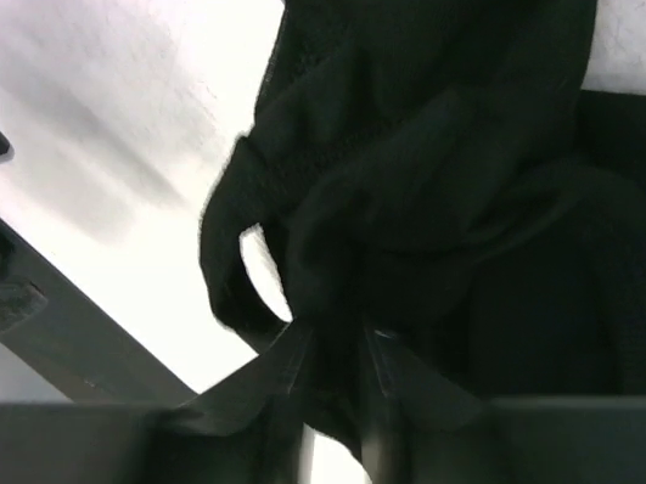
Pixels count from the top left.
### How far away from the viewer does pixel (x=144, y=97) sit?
0.197 m.

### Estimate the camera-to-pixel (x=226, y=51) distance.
0.171 m.

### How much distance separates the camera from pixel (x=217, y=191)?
0.153 m.

